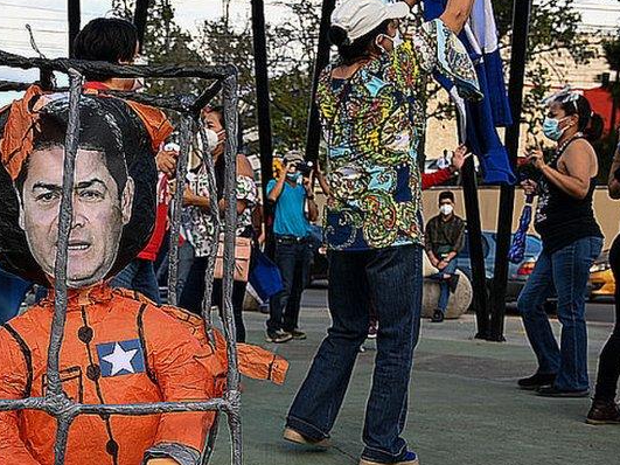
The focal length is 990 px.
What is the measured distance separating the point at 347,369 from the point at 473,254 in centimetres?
456

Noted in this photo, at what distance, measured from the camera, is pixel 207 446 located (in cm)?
204

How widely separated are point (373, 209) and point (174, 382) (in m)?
2.00

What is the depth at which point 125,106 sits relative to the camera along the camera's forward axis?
82.1 inches

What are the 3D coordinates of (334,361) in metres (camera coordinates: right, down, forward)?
(0.10, 0.53, 4.08)

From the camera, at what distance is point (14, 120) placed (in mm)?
1979

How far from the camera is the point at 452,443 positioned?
4541 mm

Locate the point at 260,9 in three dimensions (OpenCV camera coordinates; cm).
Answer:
(-43, -195, 867)

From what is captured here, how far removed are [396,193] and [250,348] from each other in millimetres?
1898

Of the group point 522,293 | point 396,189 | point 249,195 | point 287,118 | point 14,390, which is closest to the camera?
point 14,390

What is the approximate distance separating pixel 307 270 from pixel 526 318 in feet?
11.8

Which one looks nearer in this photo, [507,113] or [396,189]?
[396,189]

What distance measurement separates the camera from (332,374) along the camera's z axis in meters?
4.08

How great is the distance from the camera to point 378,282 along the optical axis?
3900 millimetres

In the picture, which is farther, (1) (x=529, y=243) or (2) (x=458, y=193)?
(2) (x=458, y=193)

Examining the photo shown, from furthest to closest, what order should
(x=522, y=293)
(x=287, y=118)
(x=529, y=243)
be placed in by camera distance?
1. (x=287, y=118)
2. (x=529, y=243)
3. (x=522, y=293)

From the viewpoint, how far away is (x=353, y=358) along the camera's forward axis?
4076 mm

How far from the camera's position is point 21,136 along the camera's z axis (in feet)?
6.48

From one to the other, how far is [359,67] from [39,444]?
7.87ft

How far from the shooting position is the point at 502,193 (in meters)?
7.75

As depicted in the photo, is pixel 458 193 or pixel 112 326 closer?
pixel 112 326

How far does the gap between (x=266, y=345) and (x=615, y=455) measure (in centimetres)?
435

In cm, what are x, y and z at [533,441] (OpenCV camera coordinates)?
(104, 98, 466)
